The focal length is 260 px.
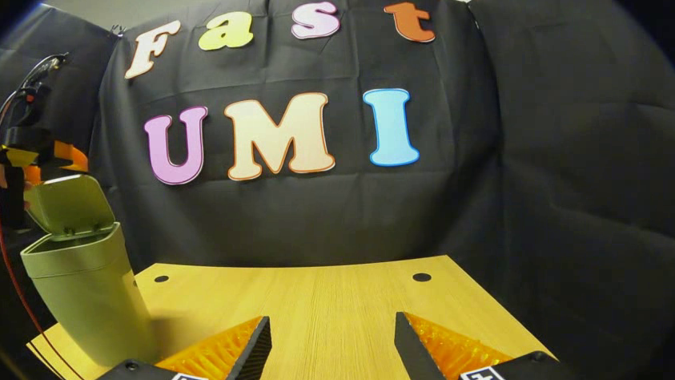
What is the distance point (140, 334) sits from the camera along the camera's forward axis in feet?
0.909

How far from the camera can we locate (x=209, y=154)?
0.823 meters

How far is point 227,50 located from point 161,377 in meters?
1.104

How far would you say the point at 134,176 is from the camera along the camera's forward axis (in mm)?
830

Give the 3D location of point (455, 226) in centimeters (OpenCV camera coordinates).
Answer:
(39.6, 12.6, 81.7)

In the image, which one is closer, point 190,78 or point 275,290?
point 275,290

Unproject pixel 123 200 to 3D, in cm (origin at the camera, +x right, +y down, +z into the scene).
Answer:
(-89.1, 1.3, 84.1)

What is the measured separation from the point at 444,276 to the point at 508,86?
761 mm

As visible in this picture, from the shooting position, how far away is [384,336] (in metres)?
0.407

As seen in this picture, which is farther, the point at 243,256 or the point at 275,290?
the point at 243,256

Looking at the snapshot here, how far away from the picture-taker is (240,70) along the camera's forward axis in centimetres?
82.9

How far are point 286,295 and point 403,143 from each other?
59.8 centimetres

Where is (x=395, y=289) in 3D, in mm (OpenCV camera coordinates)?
(147, 272, 602)

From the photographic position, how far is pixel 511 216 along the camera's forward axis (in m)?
0.769

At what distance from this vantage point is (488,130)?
78.0 centimetres

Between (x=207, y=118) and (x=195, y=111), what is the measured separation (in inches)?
2.46

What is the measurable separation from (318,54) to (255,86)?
0.252 meters

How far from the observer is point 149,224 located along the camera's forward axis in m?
0.831

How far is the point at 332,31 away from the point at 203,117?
583 millimetres

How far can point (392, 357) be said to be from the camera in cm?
34.1
